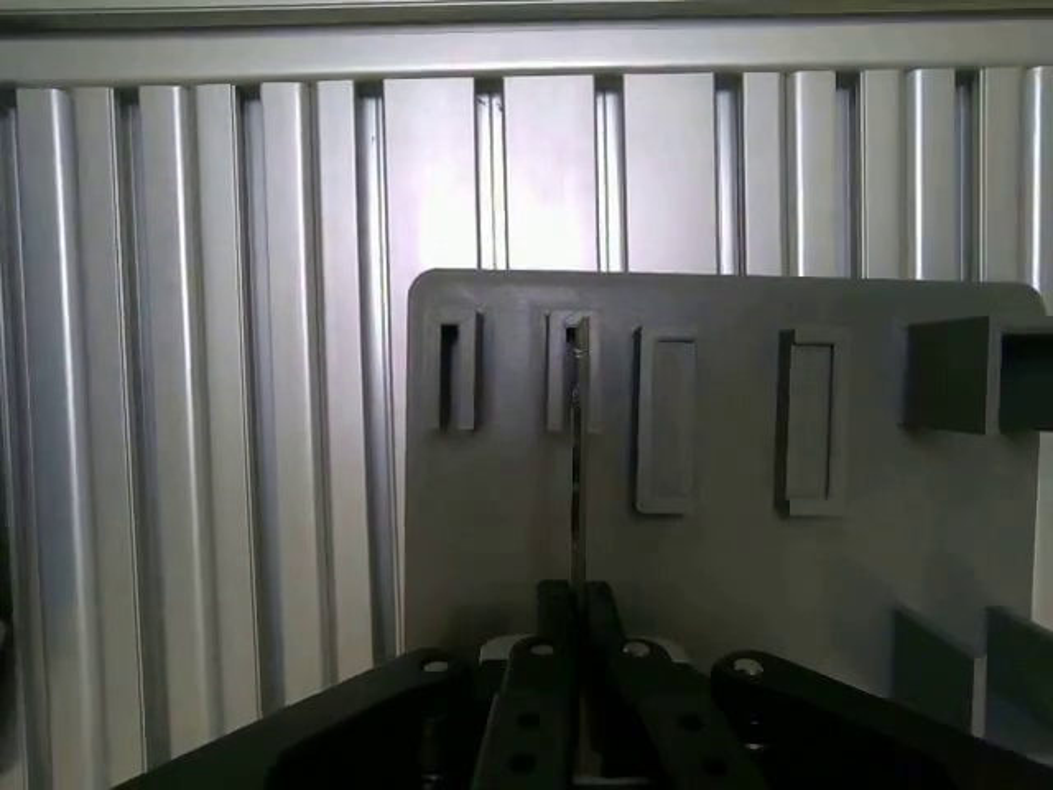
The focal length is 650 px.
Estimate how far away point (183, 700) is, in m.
0.217
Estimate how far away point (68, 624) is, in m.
0.216
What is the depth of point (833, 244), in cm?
21.5
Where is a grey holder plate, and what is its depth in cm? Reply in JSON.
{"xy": [769, 511], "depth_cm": 20.9}
